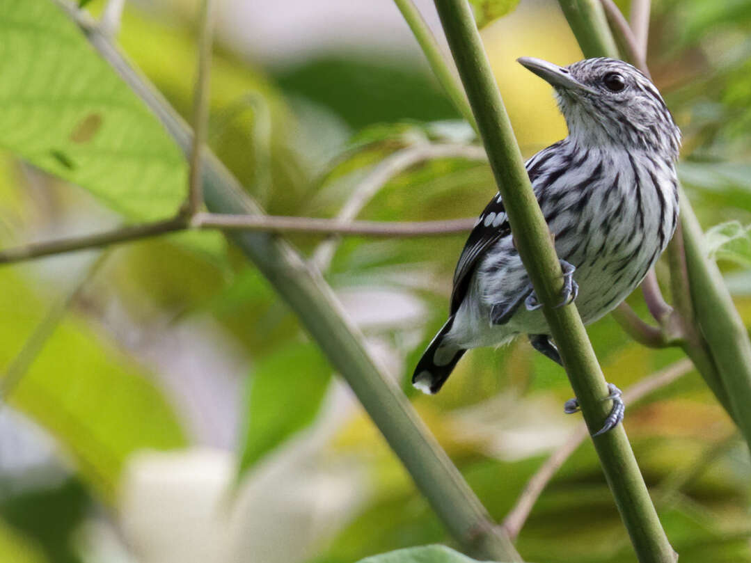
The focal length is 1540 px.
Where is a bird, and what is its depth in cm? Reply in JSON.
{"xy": [580, 216], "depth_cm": 38.5}
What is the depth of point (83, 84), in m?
0.410
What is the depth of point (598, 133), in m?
0.416
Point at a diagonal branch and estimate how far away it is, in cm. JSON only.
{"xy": [577, 441], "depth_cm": 38.6}
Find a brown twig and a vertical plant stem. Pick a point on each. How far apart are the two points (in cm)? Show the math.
Brown twig: at (330, 226), depth ≈ 38.2 cm
Vertical plant stem: at (201, 104), depth ≈ 38.1 cm
Offset in the image plane ≈ 4.4 cm
Depth offset = 38.2 − 38.1 = 0.1 cm
Distance = √(offset in the image plane² + depth offset²) = √(4.4² + 0.1²) = 4.4 cm
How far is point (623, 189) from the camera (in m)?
0.389
